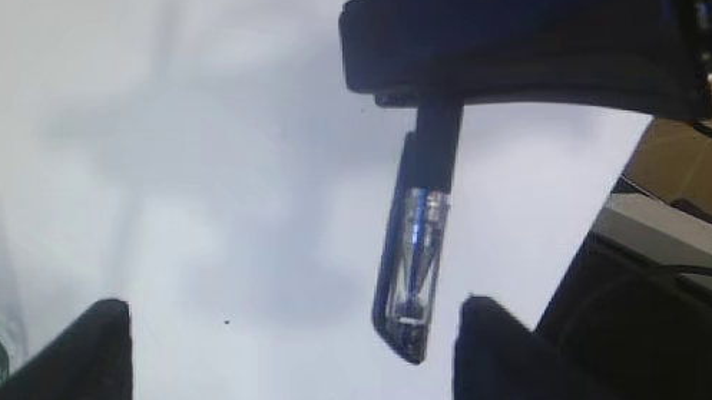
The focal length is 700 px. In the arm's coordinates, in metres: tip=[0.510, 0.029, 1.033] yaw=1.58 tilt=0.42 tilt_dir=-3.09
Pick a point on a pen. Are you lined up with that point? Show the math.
Pen: at (419, 258)
Going straight down, the gripper lands at: (294, 248)
Gap right in the image ≈ 0.029 m
Gap up in the image ≈ 0.013 m
Image right, in the arm's axes = (cos(yaw), sin(yaw)) = (cos(1.58), sin(1.58)) = (-0.009, 1.000)
Image up, in the arm's axes = (-sin(yaw), cos(yaw)) = (-1.000, -0.009)
Move = gap right * image right + gap up * image up = 0.029 * (-0.009, 1.000) + 0.013 * (-1.000, -0.009) = (-0.013, 0.029) m
New position = tip + move = (0.510, 0.029) + (-0.013, 0.029) = (0.497, 0.058) m
Length of the move = sqrt((-0.013)^2 + 0.029^2) = 0.032 m
Lined up (within 0.02 m)? 0.032 >= 0.02, so no
